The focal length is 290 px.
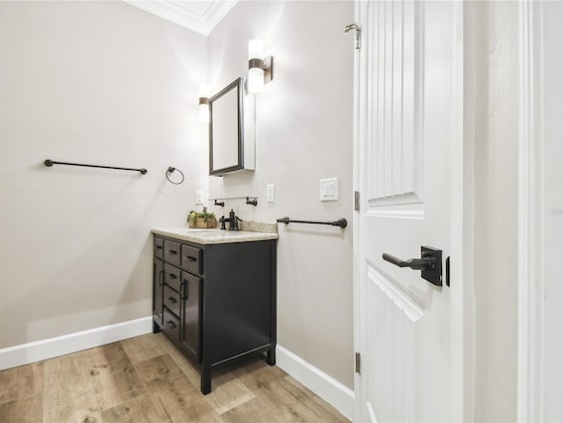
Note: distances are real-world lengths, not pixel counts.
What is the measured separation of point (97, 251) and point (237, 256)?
3.84 ft

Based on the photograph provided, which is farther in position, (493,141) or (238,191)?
(238,191)

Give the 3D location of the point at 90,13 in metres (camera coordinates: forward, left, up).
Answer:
(2.03, 1.39, 1.44)

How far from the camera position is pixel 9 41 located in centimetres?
175

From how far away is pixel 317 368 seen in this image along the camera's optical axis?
156cm

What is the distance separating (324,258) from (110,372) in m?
1.46

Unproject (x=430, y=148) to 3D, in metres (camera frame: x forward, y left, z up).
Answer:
(0.63, -0.32, 0.14)

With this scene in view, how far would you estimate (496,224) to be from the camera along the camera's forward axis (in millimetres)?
482

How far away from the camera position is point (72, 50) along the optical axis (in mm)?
1959

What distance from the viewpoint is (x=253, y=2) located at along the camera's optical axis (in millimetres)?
2043

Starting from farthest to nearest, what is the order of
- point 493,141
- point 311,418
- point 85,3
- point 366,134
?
point 85,3 > point 311,418 > point 366,134 > point 493,141

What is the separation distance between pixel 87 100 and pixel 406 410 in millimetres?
2507

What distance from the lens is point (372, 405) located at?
1039 mm

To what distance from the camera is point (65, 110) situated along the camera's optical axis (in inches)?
76.0

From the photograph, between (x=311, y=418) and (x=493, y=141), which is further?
(x=311, y=418)

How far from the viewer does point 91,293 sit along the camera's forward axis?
79.9 inches

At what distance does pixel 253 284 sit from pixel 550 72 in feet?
5.12

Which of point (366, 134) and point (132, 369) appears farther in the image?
point (132, 369)

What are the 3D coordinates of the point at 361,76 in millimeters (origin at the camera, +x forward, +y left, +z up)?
(1162, -318, 539)

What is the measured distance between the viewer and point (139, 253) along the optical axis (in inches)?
87.8

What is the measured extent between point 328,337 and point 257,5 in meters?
2.21

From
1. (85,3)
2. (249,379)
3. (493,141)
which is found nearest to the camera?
(493,141)

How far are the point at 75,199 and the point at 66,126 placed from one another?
0.51 m
